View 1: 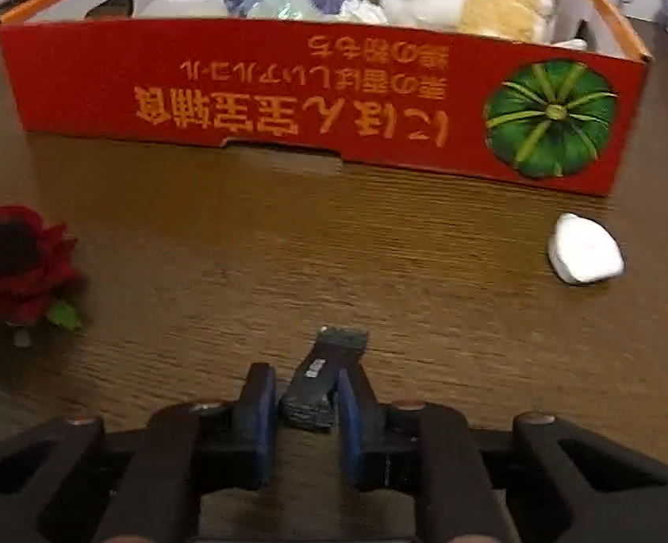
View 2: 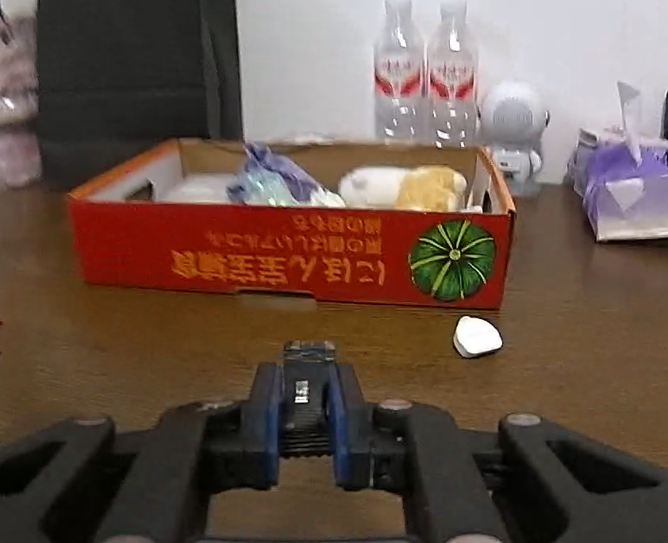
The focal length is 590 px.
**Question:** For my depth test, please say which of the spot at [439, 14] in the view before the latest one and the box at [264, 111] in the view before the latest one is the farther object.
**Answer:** The spot at [439, 14] in the view before the latest one.

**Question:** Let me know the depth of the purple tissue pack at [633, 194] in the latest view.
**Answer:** 486 mm.

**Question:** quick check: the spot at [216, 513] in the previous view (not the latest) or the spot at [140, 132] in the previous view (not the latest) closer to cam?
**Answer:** The spot at [216, 513] in the previous view (not the latest).

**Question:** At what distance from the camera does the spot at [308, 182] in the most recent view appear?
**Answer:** 531 mm.

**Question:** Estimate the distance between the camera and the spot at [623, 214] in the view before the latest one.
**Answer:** 248 mm.

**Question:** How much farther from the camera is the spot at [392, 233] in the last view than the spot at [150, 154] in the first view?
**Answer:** 102 mm.

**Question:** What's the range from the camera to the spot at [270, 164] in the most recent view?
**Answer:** 491 mm.

